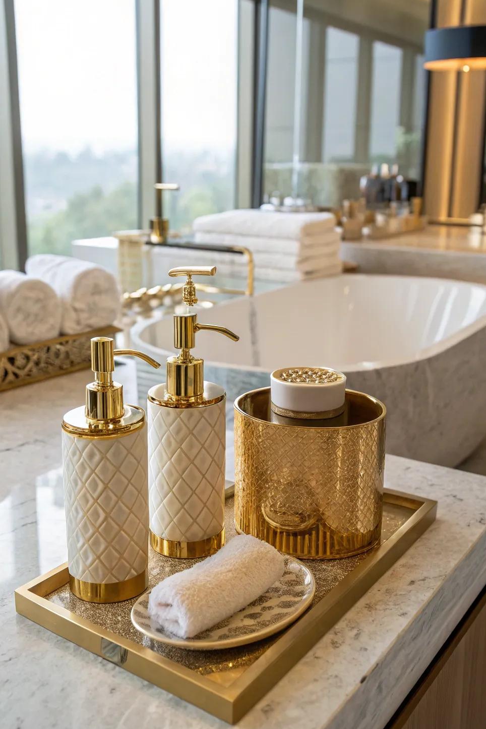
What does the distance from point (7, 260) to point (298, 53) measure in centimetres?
204

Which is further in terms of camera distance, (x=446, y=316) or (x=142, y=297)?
(x=446, y=316)

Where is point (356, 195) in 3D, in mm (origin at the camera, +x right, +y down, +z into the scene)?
(626, -936, 4208)

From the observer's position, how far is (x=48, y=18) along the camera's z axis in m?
3.05

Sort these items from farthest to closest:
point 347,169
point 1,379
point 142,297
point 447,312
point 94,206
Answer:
point 347,169
point 94,206
point 447,312
point 142,297
point 1,379

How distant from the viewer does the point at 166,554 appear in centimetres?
69

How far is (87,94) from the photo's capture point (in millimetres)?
3315

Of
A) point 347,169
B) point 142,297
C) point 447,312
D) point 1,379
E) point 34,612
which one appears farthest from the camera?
point 347,169

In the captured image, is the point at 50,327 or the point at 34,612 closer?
the point at 34,612

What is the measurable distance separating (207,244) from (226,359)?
1.64ft

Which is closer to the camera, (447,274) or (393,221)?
(447,274)

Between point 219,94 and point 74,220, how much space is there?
1.33 m

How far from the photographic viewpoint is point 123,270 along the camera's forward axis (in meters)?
2.74

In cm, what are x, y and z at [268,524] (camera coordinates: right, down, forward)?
(2, 15, 71)

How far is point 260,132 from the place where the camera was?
13.6 ft

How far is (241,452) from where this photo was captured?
717 millimetres

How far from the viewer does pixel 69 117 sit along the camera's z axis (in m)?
3.24

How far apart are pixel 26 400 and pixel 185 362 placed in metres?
0.71

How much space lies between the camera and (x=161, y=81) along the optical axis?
12.2ft

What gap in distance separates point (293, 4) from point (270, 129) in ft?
2.16

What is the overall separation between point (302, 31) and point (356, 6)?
0.33 meters

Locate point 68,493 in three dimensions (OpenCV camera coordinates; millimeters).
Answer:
(-140, 103, 610)

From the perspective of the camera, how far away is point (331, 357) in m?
3.16
